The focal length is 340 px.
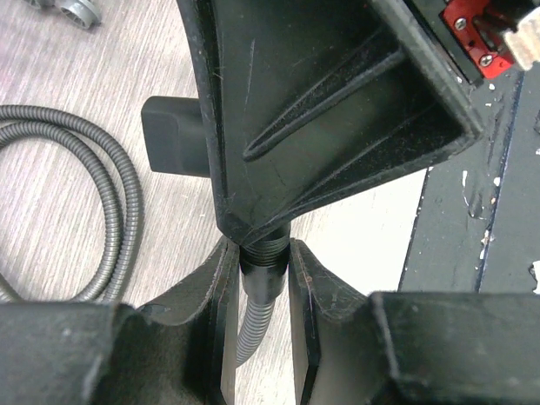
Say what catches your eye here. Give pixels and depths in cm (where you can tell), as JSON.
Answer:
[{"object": "black flexible hose", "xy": [252, 332]}, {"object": "fitting", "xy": [264, 271], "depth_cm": 13.5}]

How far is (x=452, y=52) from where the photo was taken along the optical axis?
0.07m

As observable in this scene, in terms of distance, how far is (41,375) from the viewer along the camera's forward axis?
0.03 m

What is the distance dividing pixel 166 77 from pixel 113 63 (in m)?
0.05

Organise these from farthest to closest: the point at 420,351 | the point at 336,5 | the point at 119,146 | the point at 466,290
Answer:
the point at 119,146 > the point at 466,290 > the point at 336,5 > the point at 420,351

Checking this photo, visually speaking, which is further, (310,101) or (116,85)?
(116,85)

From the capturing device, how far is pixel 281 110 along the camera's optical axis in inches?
3.14

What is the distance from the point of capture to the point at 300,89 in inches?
2.98

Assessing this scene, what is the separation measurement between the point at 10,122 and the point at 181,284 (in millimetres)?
317

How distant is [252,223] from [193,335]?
55 mm

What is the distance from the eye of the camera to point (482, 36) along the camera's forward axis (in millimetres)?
66

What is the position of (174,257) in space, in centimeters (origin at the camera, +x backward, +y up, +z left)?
(-28.9, -4.7, 8.1)

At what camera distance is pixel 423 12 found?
6.5 cm

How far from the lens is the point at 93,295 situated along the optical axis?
0.909 ft

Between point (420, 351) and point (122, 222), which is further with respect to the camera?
point (122, 222)

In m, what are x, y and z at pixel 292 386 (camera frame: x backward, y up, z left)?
(-0.269, -0.146, -0.018)

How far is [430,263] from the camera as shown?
10.95 inches
